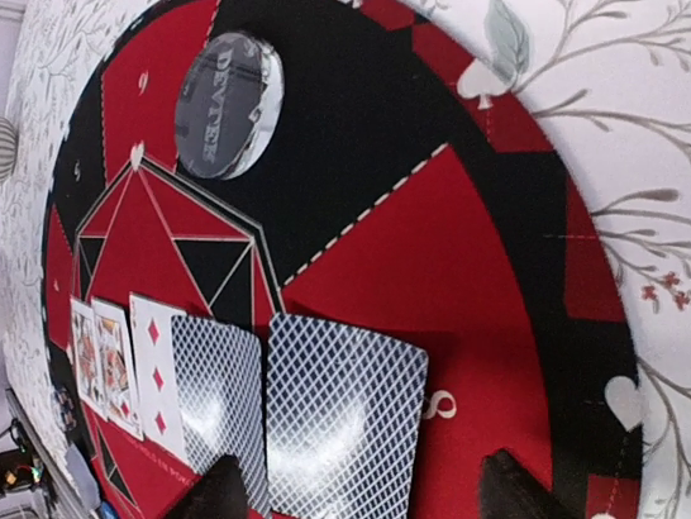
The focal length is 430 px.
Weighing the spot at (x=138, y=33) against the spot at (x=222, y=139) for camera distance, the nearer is the spot at (x=222, y=139).
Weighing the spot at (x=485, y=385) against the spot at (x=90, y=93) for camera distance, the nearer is the spot at (x=485, y=385).
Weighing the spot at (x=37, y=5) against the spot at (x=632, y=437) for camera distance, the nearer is the spot at (x=632, y=437).
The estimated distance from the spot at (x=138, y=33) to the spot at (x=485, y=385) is 0.26 m.
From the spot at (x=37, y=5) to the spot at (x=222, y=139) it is 0.63 m.
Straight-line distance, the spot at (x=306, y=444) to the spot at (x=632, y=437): 0.11 m.
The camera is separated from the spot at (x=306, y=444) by 0.14 m.
